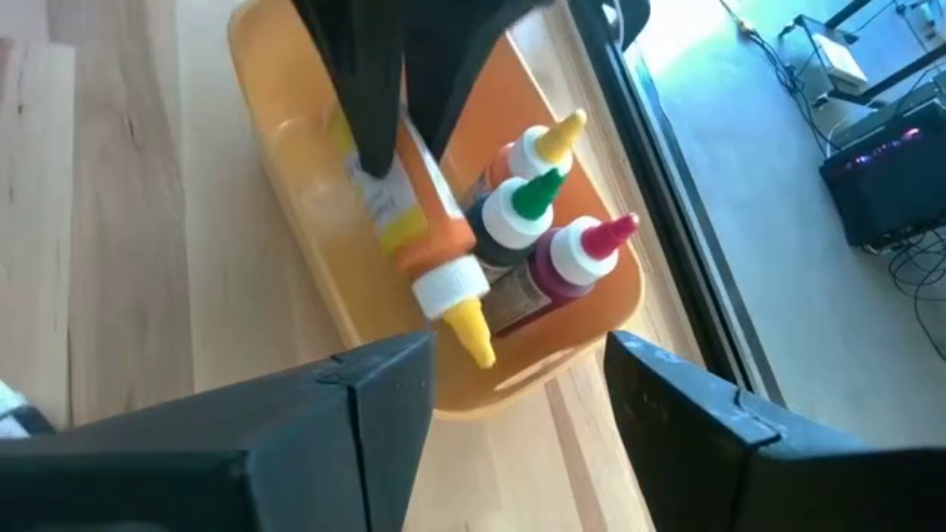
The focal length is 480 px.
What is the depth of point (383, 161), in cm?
17.8
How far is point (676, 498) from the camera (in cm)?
7.6
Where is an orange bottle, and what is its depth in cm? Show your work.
Position in the image: (422, 228)
Opposite edges: (386, 251), (462, 211)
Apparent span = √((462 − 386)² + (251 − 211)²) = 86 px
Physical span ≈ 3.2 cm
Distance = focal length × physical span / apparent span = 480 × 3.2 / 86 = 17.9 cm
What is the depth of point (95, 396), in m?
0.193
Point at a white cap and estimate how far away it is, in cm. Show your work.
Position in the image: (580, 268)
Opposite edges: (566, 227), (600, 279)
Apparent span = √((600 − 566)² + (279 − 227)²) = 62 px
Physical span ≈ 2.7 cm
Distance = focal length × physical span / apparent span = 480 × 2.7 / 62 = 20.9 cm
